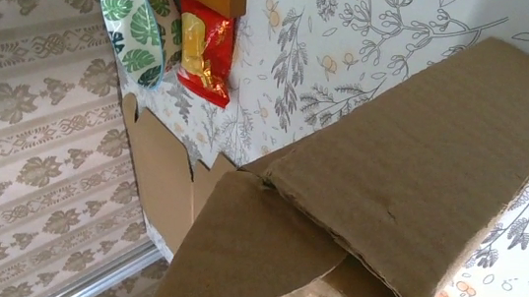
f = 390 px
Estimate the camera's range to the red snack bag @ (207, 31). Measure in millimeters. 341 mm
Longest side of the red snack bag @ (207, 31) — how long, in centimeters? 9.0 cm
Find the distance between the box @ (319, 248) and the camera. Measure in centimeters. 9.5 cm
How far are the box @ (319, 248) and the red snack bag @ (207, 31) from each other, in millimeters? 295 mm
